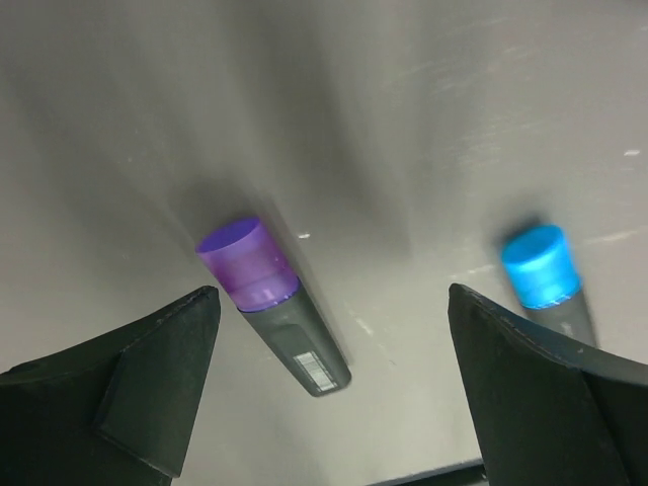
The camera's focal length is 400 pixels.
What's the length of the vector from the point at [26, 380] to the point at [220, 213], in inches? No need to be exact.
approximately 3 inches
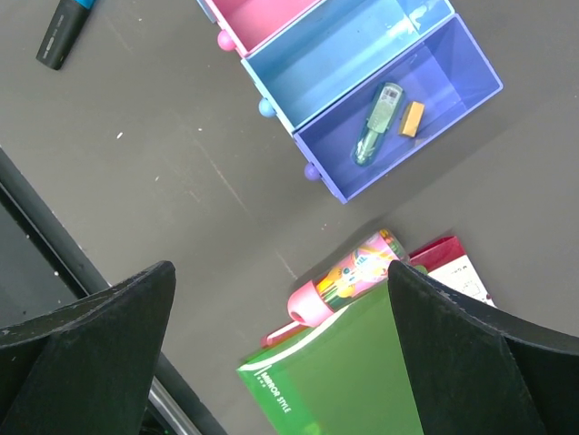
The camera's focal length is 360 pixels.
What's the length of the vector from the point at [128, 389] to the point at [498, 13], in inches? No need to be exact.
approximately 17 inches
